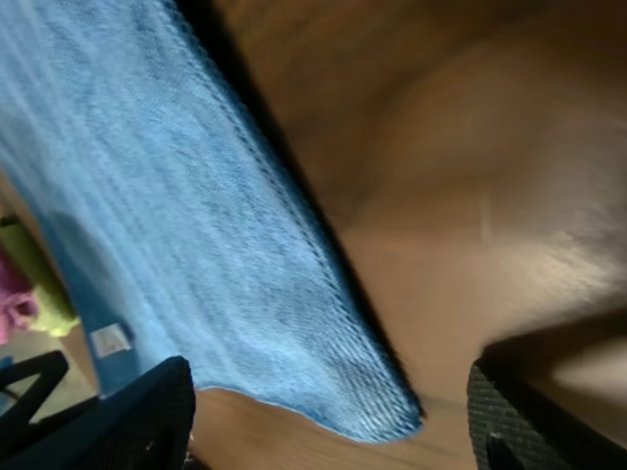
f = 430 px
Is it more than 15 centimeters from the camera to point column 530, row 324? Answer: no
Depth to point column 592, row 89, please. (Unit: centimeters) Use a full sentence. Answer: Point column 592, row 89 is at a depth of 5.3 centimeters.
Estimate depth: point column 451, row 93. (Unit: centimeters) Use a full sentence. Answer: From the viewpoint of this photo, point column 451, row 93 is 6.7 centimeters away.
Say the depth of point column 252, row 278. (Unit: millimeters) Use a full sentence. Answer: From where the picture was taken, point column 252, row 278 is about 143 millimeters away.
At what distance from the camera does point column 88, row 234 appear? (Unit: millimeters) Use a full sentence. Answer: The camera is separated from point column 88, row 234 by 265 millimeters.
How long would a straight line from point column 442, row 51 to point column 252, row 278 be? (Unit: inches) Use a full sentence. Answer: The distance from point column 442, row 51 to point column 252, row 278 is 3.9 inches.
